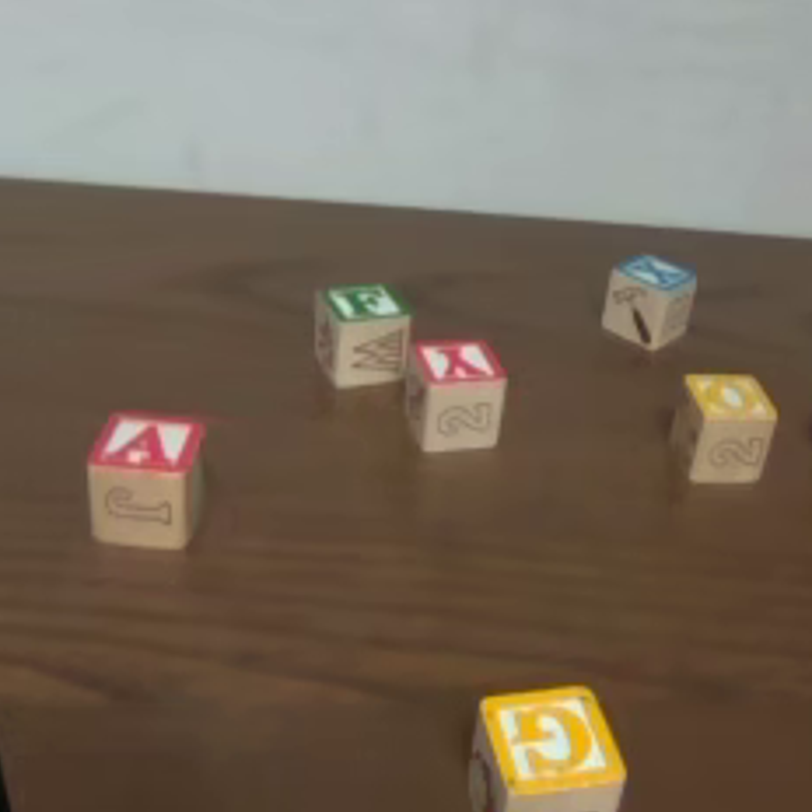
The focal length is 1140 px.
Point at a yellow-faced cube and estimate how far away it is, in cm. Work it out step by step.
Position in the image: (547, 778)
Edge pixels: (472, 788), (625, 768)
Size in the image = sqrt((625 - 472)^2 + (788 - 768)^2) = 154 px
Actual size ≈ 3.8 cm
Depth = focal length * actual size / size in the image = 1140 * 3.8 / 154 = 28.1 cm
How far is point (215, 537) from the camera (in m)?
0.370
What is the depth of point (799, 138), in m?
0.636
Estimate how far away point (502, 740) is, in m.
0.275
